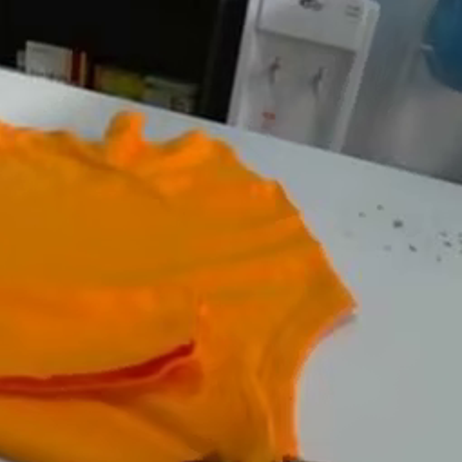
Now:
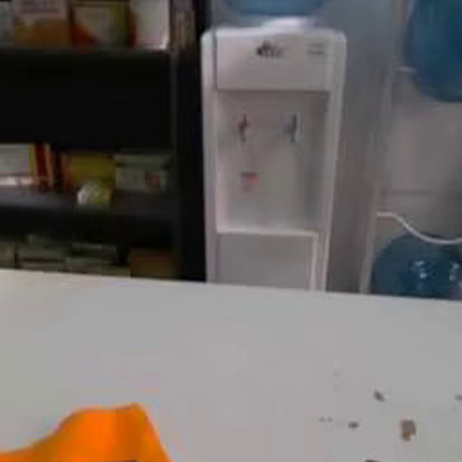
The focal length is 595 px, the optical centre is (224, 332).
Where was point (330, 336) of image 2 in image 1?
[347, 175]
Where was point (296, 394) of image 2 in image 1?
[322, 194]
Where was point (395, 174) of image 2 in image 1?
[396, 149]
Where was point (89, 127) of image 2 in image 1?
[126, 45]
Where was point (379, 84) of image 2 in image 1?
[399, 61]
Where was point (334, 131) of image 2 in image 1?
[353, 89]
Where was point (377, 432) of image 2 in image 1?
[375, 220]
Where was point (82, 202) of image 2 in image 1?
hidden
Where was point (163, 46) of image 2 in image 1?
out of view
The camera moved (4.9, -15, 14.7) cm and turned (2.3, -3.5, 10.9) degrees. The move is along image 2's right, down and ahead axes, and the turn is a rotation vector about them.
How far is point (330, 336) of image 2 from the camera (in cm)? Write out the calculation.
Match in image 1: (347, 175)
Lens distortion: small
Without the rotation = (347, 175) rotated by (-2.3, 3.5, -10.9) degrees = (354, 174)
Parallax in y = 174 - 336 = -162 px
Pixels from centre = 174 - 332 = -158 px
Depth = (focal length × move down - pixels from centre × move ahead) / parallax = (595 × (-15) - (-158) × 14.7) / (-162) = (-8925 - (-2322.6)) / (-162) = -6602.4 / (-162) = 40.8 cm
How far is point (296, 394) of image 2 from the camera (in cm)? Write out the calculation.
Match in image 1: (322, 194)
Lens distortion: small
Without the rotation = (322, 194) rotated by (-2.3, 3.5, -10.9) degrees = (333, 198)
Parallax in y = 198 - 394 = -196 px
Pixels from centre = 198 - 332 = -134 px
Depth = (focal length × move down - pixels from centre × move ahead) / parallax = (595 × (-15) - (-134) × 14.7) / (-196) = (-8925 - (-1969.8)) / (-196) = -6955.2 / (-196) = 35.5 cm
